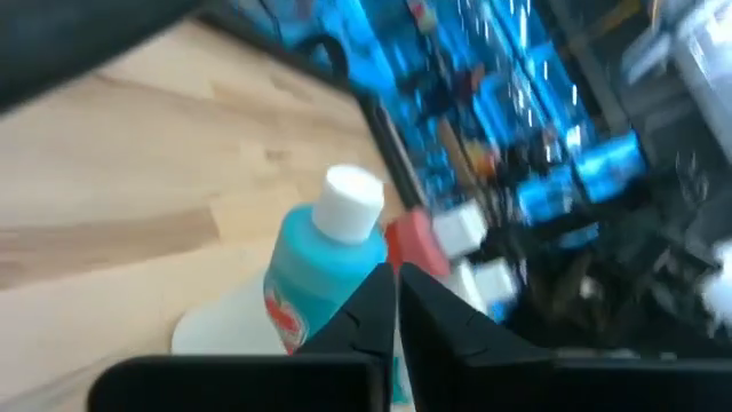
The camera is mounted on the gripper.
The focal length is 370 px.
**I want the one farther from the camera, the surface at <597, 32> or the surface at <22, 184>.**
That would be the surface at <597, 32>.

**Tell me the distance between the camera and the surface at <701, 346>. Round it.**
27 cm.

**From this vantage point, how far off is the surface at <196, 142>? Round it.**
Roughly 30 cm from the viewpoint.

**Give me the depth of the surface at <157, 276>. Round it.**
Approximately 22 cm.

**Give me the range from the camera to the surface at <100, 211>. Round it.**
Its depth is about 21 cm.

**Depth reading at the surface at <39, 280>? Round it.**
It's about 17 cm away.

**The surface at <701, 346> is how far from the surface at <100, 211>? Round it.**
About 41 cm apart.

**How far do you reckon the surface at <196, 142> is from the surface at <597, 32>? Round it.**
Around 437 cm.

